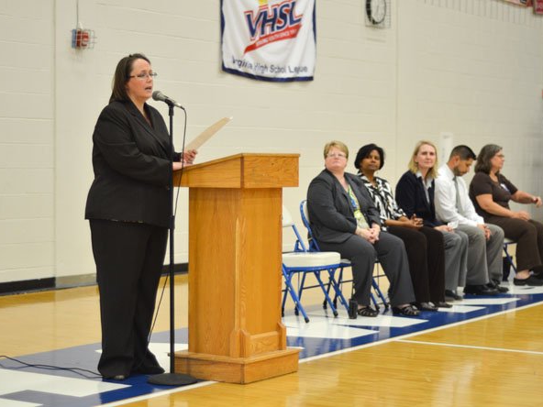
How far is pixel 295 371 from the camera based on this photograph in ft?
22.0

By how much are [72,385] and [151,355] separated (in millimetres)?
513

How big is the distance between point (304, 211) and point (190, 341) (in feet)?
11.1

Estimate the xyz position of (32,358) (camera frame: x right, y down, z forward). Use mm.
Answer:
(-1221, 795, 7244)

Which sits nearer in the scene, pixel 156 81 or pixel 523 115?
pixel 156 81

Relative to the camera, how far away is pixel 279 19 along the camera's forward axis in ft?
46.6

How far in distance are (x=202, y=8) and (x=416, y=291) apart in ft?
14.6

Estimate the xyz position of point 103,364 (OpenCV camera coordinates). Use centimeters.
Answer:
(-77, 73, 645)

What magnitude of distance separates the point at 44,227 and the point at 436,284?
326 cm

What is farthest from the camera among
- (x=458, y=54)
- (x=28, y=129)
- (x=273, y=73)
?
(x=458, y=54)

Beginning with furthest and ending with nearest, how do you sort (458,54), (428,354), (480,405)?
(458,54)
(428,354)
(480,405)

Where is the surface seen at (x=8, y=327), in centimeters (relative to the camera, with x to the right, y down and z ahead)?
(-161, 76, 867)

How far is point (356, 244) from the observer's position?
365 inches

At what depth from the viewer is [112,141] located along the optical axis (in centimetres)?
628

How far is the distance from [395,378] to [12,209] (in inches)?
202

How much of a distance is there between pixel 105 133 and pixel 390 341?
241 centimetres

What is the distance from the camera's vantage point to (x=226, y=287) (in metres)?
6.37

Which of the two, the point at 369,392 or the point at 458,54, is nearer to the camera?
the point at 369,392

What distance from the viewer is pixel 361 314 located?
9283 millimetres

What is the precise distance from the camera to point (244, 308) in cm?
634

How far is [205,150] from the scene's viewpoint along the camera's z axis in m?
13.1

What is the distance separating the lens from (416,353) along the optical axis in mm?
7419
